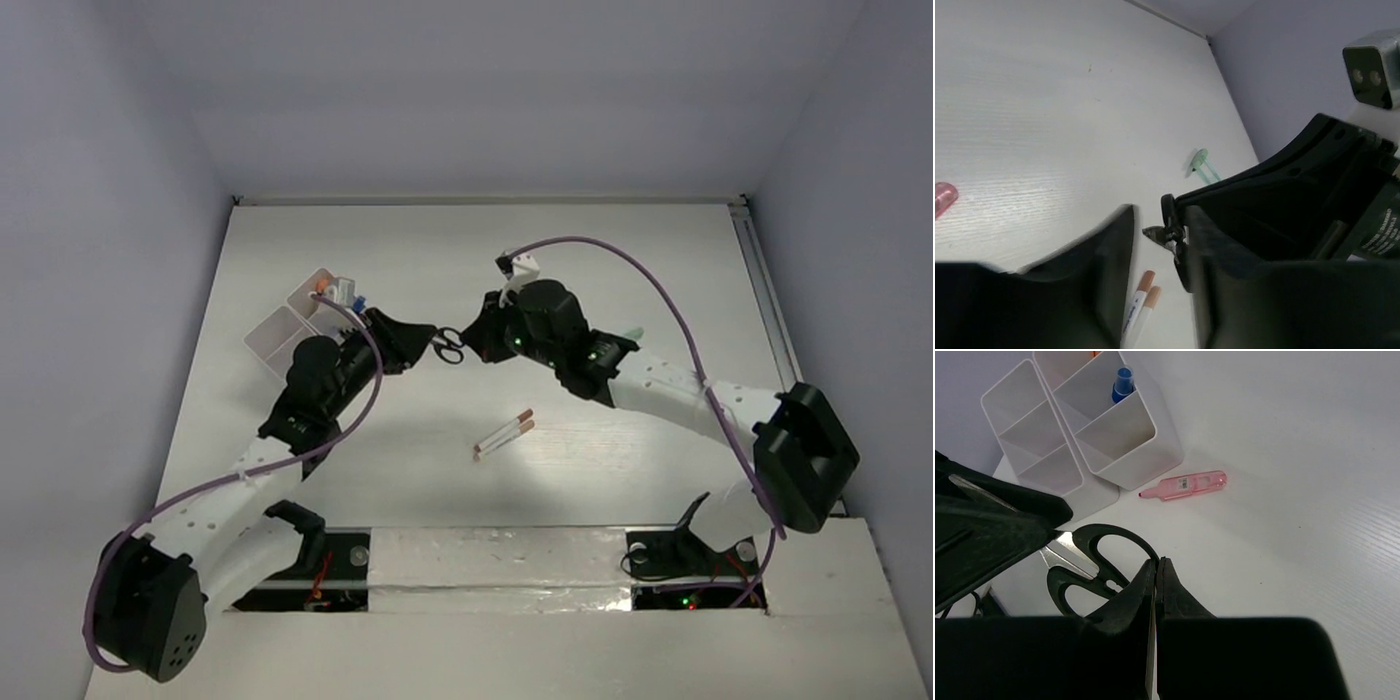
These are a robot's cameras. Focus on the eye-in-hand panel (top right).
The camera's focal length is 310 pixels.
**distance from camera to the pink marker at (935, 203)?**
Its depth is about 252 mm.

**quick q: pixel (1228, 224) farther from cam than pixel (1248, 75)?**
no

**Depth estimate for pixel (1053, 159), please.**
The camera is 356 mm from pixel (1053, 159).

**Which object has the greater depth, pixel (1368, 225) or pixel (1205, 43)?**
Pixel (1205, 43) is more distant.

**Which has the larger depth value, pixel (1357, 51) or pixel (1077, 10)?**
Pixel (1077, 10) is the farther one.

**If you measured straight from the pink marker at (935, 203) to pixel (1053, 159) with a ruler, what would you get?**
I'd say 127 mm.

